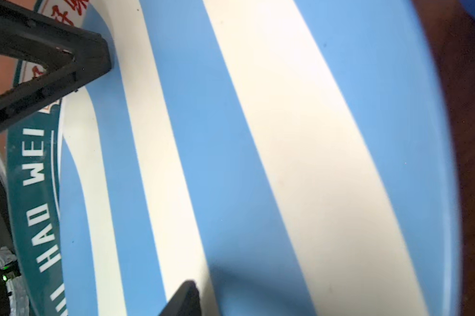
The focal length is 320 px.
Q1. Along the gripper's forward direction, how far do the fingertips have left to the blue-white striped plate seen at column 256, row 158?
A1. 12 mm.

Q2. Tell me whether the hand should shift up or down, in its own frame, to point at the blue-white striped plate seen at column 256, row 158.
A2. Up.

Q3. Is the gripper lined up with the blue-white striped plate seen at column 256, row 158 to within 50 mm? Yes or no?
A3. Yes.

